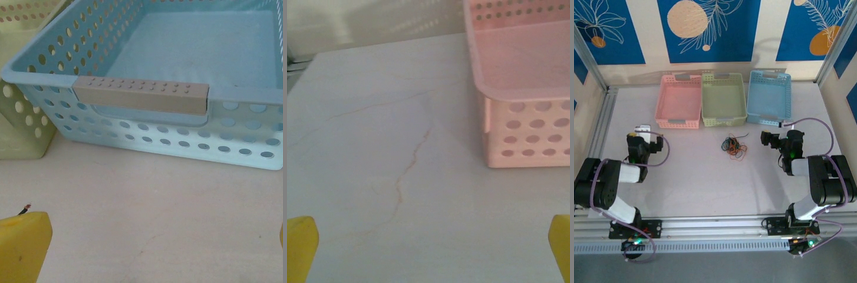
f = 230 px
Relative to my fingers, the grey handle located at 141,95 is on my left.
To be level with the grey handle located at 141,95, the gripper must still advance 0.057 m.
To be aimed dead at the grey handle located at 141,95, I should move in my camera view up.
